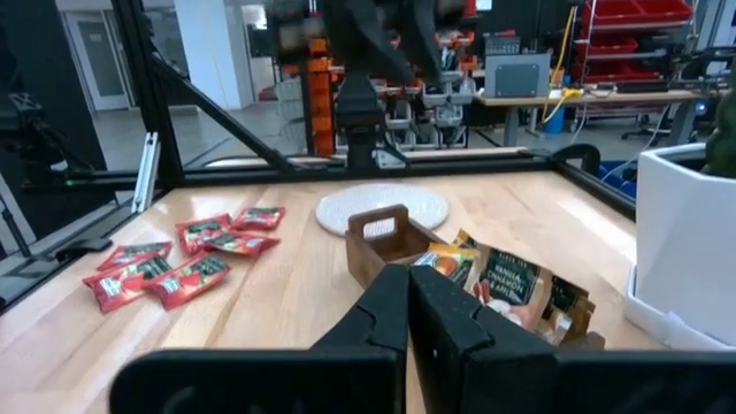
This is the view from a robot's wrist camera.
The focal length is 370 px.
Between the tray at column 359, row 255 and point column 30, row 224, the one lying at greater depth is point column 30, row 224.
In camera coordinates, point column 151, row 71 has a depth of 0.620m.
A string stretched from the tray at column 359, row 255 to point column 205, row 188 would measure 0.444m.
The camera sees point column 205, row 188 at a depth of 0.700m.
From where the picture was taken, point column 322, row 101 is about 2.675m away.
